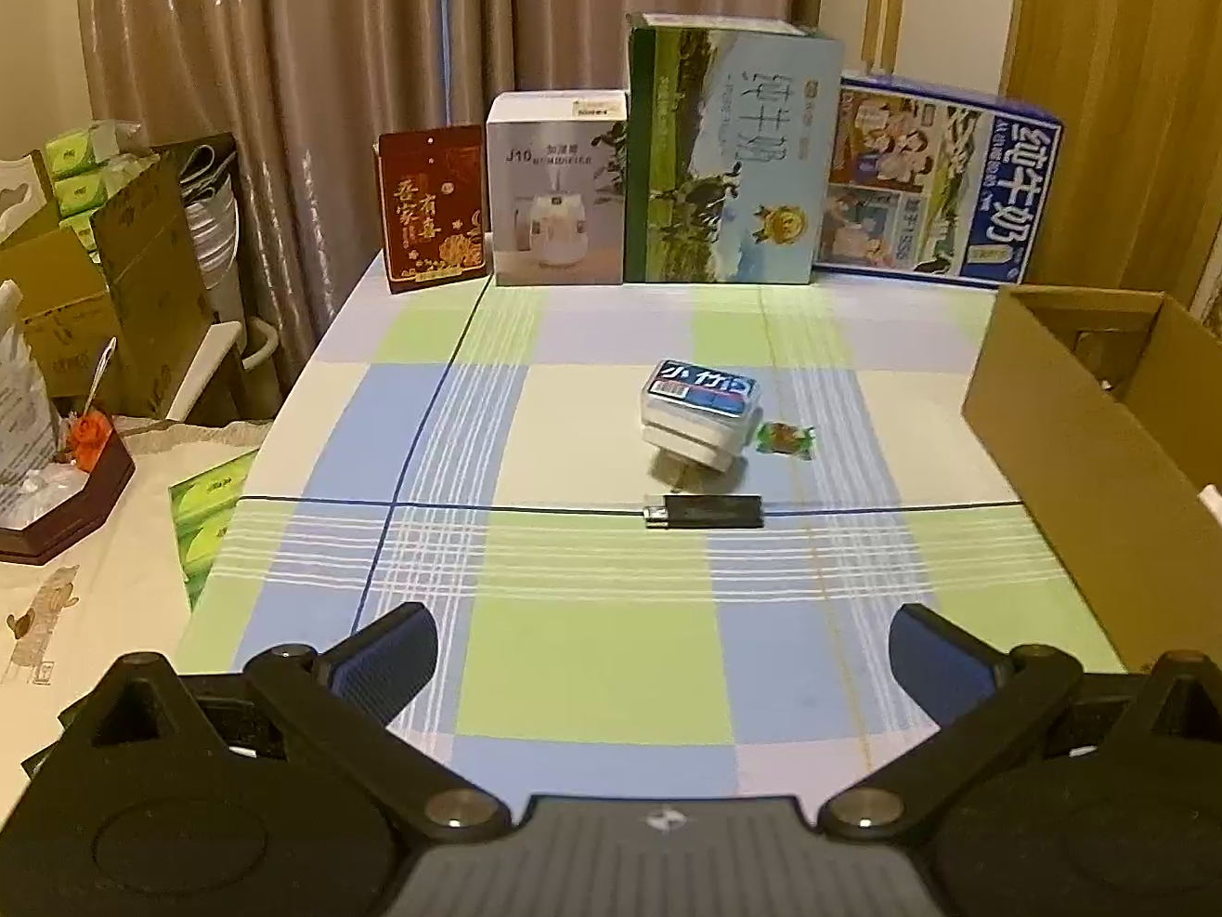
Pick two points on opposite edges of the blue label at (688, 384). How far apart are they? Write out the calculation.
Actual span ≈ 7.7 cm
Endpoints: (654, 376), (752, 400)
Span in the image = sqrt((752 - 654)^2 + (400 - 376)^2) = 101 px
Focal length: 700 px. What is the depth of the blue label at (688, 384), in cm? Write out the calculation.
Distance = focal length * actual span / span in the image = 700 * 7.7 / 101 = 53.4 cm
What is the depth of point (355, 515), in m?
0.444
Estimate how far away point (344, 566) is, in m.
0.410
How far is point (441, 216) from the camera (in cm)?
64.1
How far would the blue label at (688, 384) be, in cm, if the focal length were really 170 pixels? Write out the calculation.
Distance = focal length * actual span / span in the image = 170 * 7.7 / 101 = 13.0 cm
